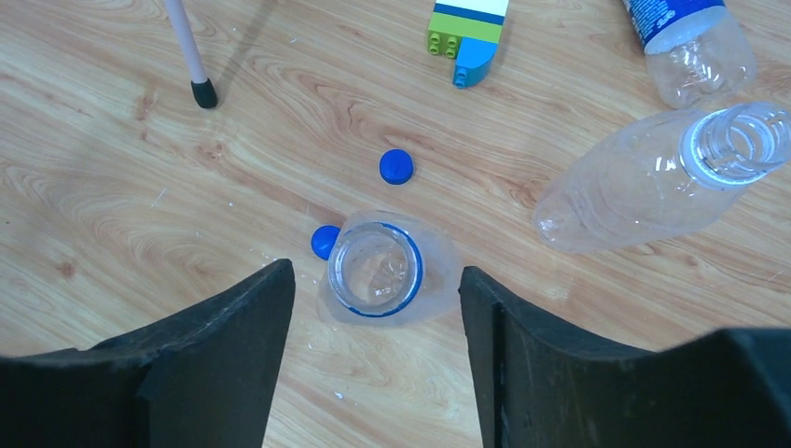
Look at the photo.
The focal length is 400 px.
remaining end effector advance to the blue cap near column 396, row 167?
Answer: 18cm
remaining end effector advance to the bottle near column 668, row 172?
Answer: 5cm
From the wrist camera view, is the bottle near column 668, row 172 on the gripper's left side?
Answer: no
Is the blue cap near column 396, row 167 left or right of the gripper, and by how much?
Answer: 1cm to the right
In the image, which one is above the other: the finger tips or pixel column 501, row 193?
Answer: pixel column 501, row 193
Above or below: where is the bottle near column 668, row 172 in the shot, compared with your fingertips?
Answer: above
